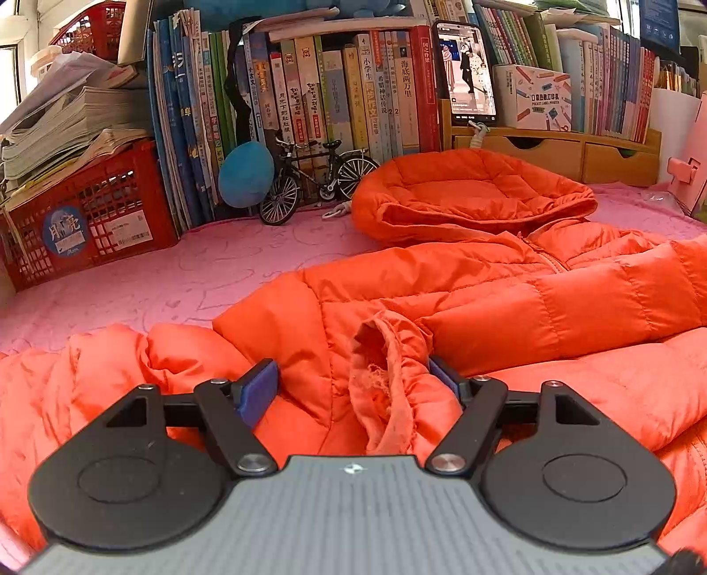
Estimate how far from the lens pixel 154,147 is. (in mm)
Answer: 311mm.
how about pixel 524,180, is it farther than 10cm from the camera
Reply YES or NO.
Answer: YES
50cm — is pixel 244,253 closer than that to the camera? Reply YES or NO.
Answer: YES
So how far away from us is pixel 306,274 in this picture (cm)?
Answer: It's 20.4cm away.
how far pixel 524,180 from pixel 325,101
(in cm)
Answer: I get 25.9cm.
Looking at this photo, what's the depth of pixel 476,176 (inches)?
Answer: Roughly 13.6in.
